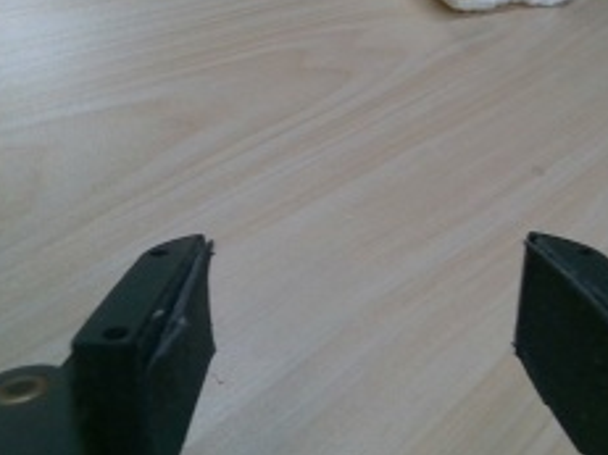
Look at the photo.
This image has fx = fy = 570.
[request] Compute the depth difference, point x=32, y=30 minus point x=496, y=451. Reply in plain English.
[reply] The depth of point x=32, y=30 exceeds that of point x=496, y=451 by 0.058 m.
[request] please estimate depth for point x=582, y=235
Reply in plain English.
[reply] Along the camera's viewing axis, point x=582, y=235 is 0.234 m out.
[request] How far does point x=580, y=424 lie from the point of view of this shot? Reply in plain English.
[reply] Measured from the camera, point x=580, y=424 is 0.080 m away.
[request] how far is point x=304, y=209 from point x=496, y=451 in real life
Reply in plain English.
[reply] The estimated distance from point x=304, y=209 to point x=496, y=451 is 0.100 m.
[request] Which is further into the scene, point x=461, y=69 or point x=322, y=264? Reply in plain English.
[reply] Between point x=461, y=69 and point x=322, y=264, the greater distance from the camera belongs to point x=461, y=69.
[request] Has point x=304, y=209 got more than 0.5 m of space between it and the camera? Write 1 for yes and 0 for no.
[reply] 0
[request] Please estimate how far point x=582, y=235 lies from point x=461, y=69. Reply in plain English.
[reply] distance from point x=582, y=235 to point x=461, y=69 is roughly 0.104 m
